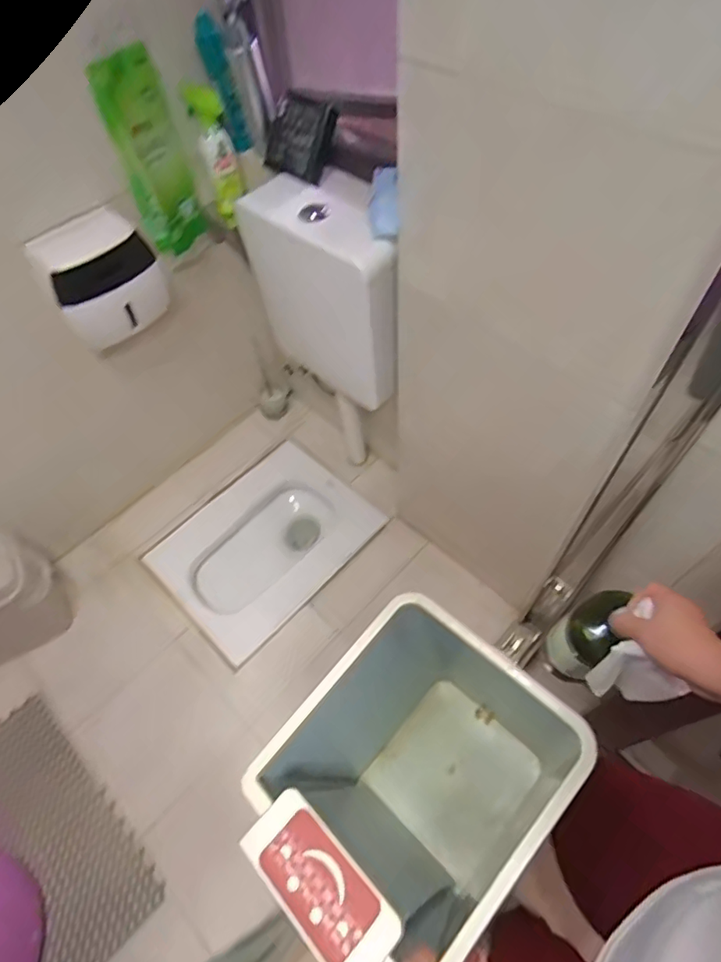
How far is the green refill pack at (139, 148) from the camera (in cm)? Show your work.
Endpoints: (112, 52), (189, 249)
Real size ≈ 42.5 cm
Apparent size = √((189 − 112)² + (249 − 52)²) = 212 px
Focal length ≈ 530 px
Depth = focal length × real size / apparent size = 530 × 42.5 / 212 = 106.2 cm
